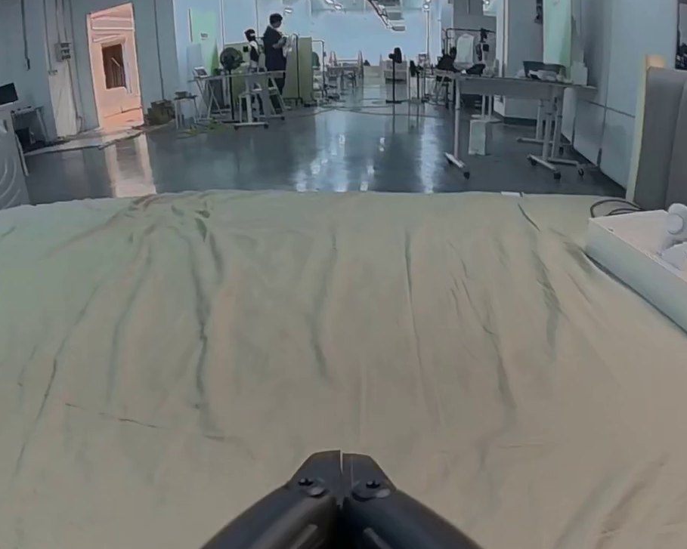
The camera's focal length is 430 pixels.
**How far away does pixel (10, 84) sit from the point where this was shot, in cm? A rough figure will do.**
approximately 543 cm

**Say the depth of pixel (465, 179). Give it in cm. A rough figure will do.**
approximately 300 cm

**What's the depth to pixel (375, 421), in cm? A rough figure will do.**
approximately 39 cm

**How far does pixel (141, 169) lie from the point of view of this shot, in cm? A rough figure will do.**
approximately 386 cm

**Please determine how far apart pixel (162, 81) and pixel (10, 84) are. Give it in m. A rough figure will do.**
approximately 2.78 m

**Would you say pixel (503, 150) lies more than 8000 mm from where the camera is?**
no

